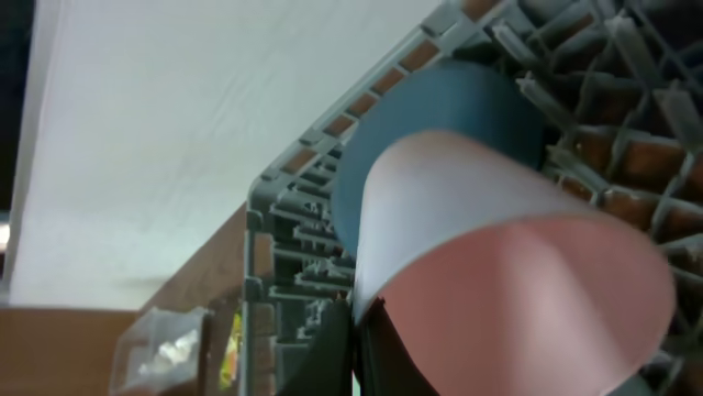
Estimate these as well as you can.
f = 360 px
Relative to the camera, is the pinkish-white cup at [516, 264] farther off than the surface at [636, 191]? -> No
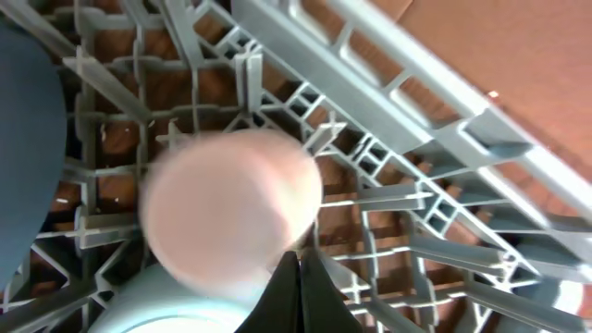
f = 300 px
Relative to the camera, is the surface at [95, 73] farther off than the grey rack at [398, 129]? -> No
